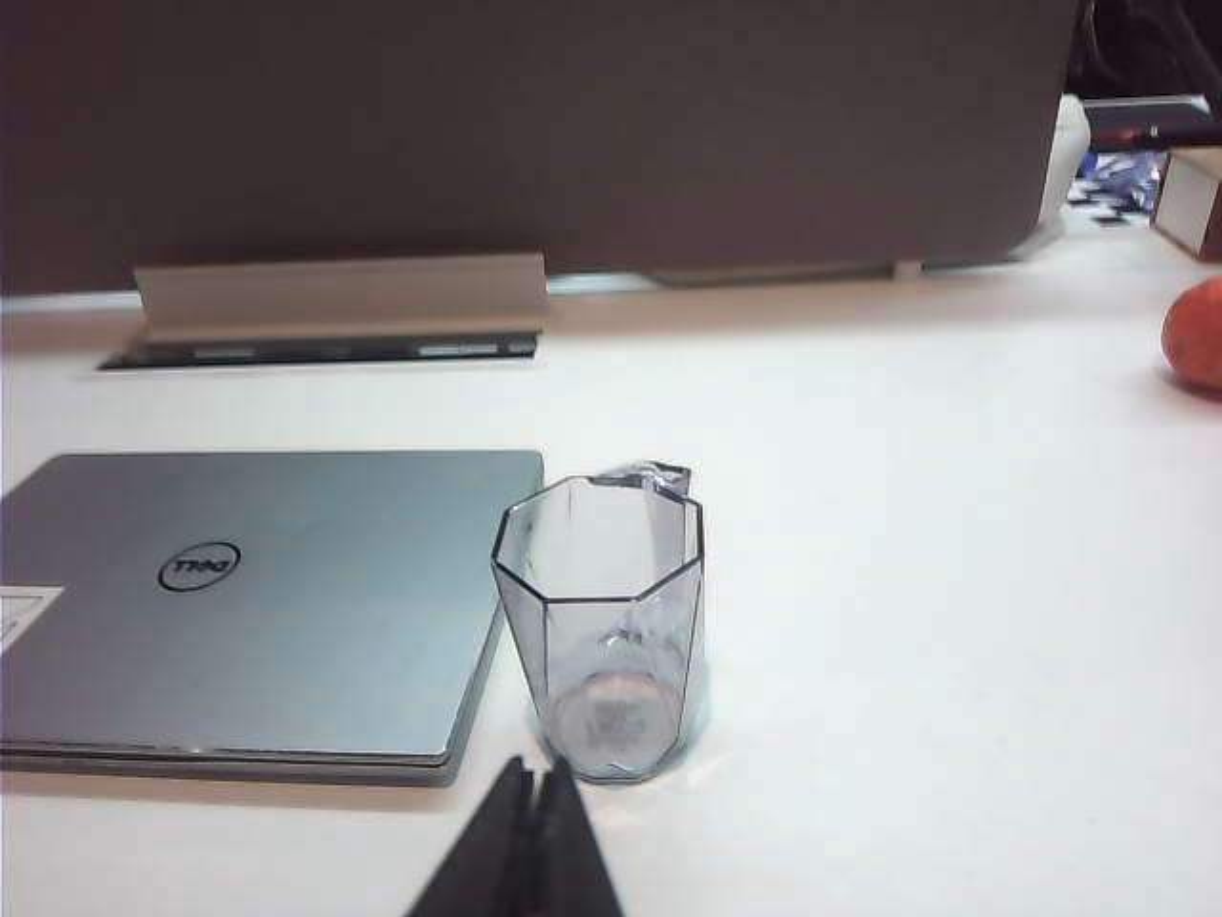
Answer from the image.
(1) If I'm looking into the lens and want the cup moved next to the round logo, do I move it to my left or right?
A) left B) right
Solution: B)
(2) Which way should the gripper drift, left or right, to bump into the laptop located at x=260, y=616?
A) left B) right
Solution: A)
(3) If this image were projected onto a thin screen and watched from behind the screen, would the round logo appear to the left or right of the cup?
A) right B) left
Solution: A)
(4) Does a rightward nudge carry the laptop away from the centre or toward the centre of the image?
A) away from the centre B) toward the centre
Solution: B)
